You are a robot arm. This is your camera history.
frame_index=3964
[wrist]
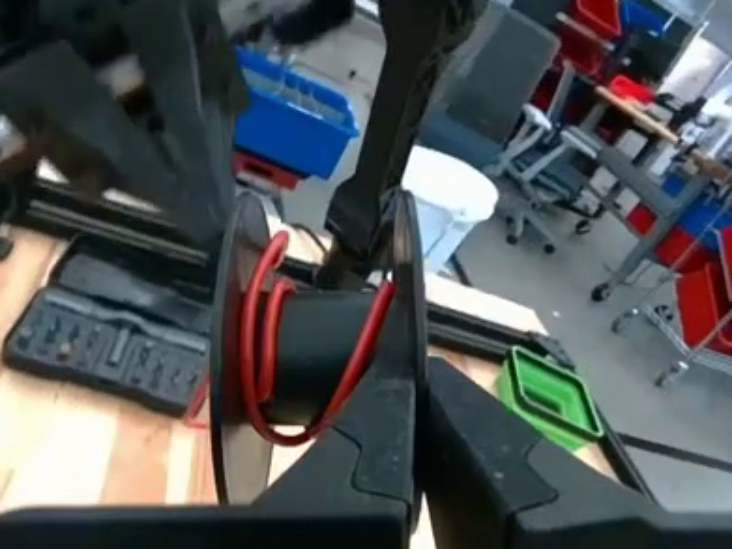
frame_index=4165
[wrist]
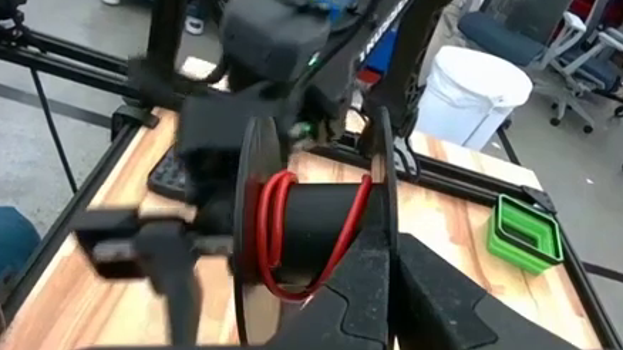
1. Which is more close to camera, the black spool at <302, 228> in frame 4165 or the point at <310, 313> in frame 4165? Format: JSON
{"answer": "point at <310, 313> in frame 4165"}
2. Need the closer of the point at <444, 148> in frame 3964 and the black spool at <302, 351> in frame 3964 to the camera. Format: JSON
{"answer": "black spool at <302, 351> in frame 3964"}
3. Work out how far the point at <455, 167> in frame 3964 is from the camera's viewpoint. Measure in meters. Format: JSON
{"answer_m": 2.08}
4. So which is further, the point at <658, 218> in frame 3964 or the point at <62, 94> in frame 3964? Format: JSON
{"answer": "point at <658, 218> in frame 3964"}
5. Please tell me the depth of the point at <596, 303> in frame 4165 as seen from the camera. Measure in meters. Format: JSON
{"answer_m": 0.68}
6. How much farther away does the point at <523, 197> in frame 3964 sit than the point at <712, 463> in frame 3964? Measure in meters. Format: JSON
{"answer_m": 1.36}
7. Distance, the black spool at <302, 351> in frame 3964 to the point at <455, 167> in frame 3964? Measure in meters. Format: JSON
{"answer_m": 2.02}
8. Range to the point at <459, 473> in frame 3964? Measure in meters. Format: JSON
{"answer_m": 0.08}
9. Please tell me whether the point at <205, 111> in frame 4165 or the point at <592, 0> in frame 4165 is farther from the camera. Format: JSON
{"answer": "point at <592, 0> in frame 4165"}
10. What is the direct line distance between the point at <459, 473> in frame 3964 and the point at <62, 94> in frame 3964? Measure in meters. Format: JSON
{"answer_m": 0.17}
